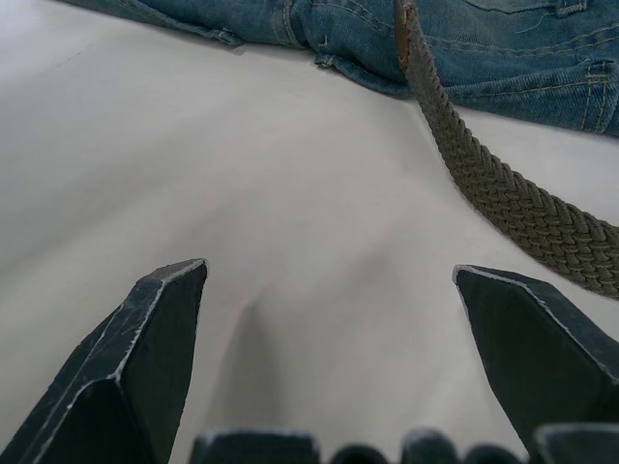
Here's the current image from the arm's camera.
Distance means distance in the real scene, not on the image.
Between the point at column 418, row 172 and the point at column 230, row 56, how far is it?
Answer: roughly 14.1 centimetres
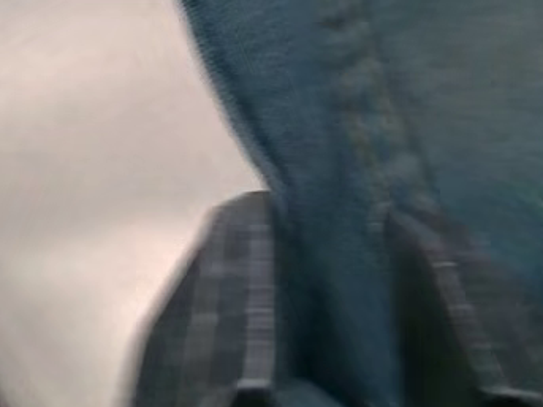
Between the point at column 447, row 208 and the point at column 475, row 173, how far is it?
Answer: roughly 0.9 centimetres
